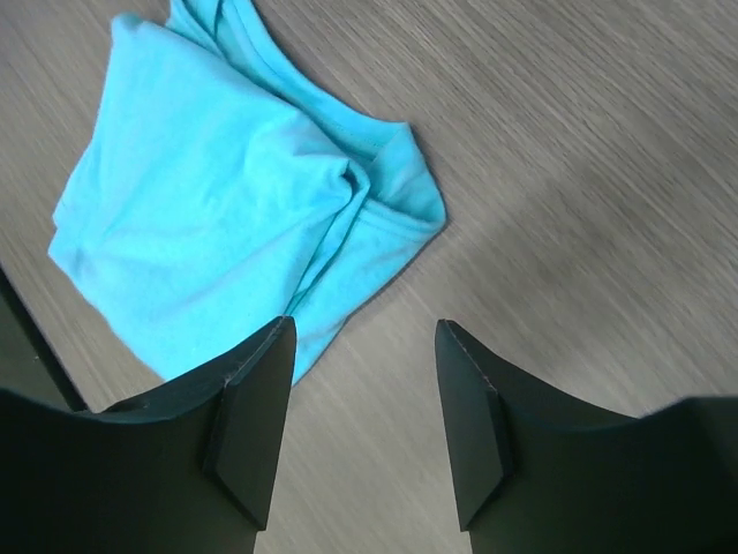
Prompt: Is the spot at pixel (589, 379) farther from the camera than the spot at pixel (193, 99)?
Options: No | Yes
Response: No

Prompt: Is the spot at pixel (511, 327) farther from the camera than the spot at pixel (241, 388)?
Options: Yes | No
Response: Yes

Prompt: Is the spot at pixel (650, 224) farther from the camera than the spot at pixel (223, 163)?
Options: Yes | No
Response: No

Prompt: What's the depth of the spot at pixel (625, 208) in this frame?
Options: 2202 mm | 1018 mm | 471 mm | 218 mm
Response: 218 mm

